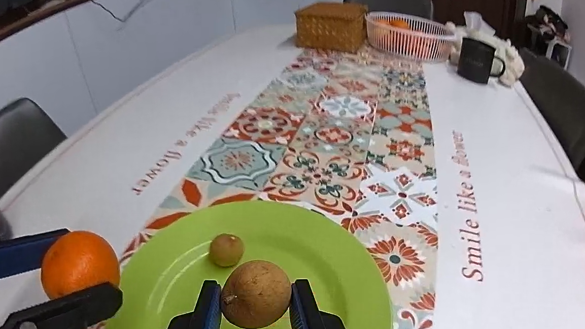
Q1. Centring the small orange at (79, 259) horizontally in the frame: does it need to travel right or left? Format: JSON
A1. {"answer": "right"}

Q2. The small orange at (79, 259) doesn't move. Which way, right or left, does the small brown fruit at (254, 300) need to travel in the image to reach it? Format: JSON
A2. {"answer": "left"}

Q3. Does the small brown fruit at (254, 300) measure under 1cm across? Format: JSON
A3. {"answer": false}

